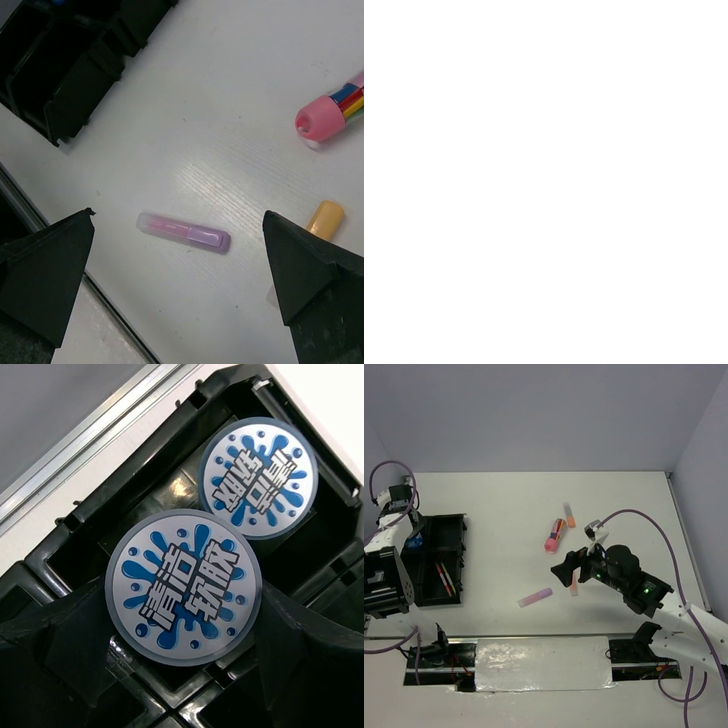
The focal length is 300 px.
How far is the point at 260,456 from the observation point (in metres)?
0.153

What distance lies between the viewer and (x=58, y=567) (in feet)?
0.536

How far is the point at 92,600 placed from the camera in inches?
4.22

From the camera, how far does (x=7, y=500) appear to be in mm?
264

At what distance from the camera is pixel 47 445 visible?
0.254 metres

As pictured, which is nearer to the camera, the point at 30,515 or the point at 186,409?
the point at 186,409

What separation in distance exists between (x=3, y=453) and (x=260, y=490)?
198 mm

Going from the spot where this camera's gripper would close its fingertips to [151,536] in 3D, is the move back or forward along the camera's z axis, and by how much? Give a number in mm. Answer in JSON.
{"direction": "back", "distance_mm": 32}

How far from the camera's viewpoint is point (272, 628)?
9.1 cm

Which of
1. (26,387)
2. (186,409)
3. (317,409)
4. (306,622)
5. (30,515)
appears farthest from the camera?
(30,515)

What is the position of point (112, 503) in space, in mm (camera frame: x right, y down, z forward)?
(-37, -23, 161)

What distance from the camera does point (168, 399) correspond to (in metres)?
0.222

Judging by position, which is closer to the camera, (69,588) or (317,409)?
(69,588)

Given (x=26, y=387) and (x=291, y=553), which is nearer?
(x=26, y=387)

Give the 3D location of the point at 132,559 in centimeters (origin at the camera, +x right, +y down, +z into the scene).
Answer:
(-1.9, 0.5, 11.6)

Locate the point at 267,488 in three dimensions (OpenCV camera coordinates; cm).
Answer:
(4.5, -3.0, 15.5)

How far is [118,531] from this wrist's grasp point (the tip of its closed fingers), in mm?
100

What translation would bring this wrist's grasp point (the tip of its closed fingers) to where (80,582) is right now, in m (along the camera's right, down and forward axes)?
(-0.059, 0.002, 0.022)

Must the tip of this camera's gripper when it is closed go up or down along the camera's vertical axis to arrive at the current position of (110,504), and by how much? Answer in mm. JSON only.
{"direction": "up", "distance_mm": 40}

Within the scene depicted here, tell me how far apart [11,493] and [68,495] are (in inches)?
2.59

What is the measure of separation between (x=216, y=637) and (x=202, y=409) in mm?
137

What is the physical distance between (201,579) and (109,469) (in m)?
0.149

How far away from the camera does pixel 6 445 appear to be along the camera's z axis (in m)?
0.227

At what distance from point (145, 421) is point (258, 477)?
0.114m

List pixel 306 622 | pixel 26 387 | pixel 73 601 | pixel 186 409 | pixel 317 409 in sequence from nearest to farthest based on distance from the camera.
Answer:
pixel 306 622 < pixel 73 601 < pixel 186 409 < pixel 26 387 < pixel 317 409

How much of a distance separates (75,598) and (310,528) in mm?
182

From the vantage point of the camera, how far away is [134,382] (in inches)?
9.55
